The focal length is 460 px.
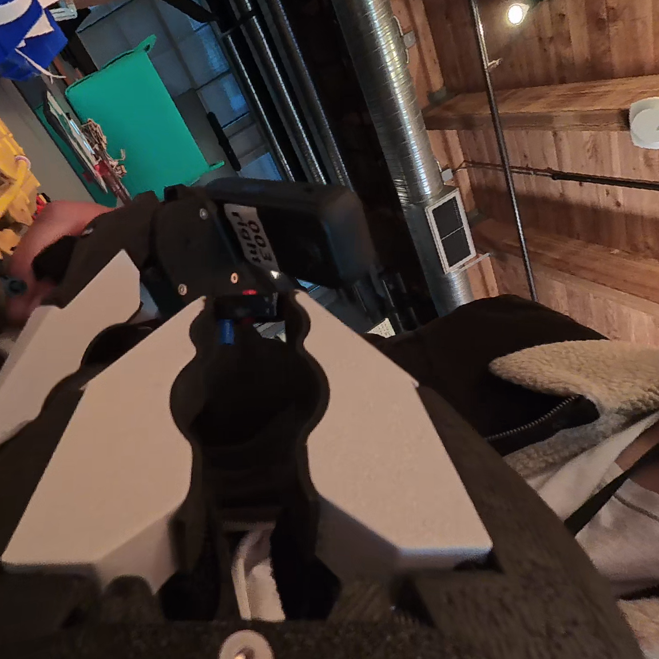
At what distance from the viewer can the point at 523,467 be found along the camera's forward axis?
0.35 meters

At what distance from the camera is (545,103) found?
10.810 ft

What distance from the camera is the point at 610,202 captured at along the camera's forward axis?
3642 mm

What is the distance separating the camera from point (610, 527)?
0.33 meters

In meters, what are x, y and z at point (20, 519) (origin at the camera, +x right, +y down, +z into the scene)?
(-0.046, 0.028, 0.061)

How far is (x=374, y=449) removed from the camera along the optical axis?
8.2 cm

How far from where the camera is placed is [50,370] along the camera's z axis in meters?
0.16

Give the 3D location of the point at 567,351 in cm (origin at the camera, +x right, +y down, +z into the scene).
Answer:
(18.0, 1.9, 39.6)

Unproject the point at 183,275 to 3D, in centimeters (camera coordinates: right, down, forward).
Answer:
(-7.3, -2.6, 21.9)

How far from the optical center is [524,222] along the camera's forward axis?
4604mm

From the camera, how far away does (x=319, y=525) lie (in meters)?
0.07

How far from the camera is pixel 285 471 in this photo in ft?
1.26
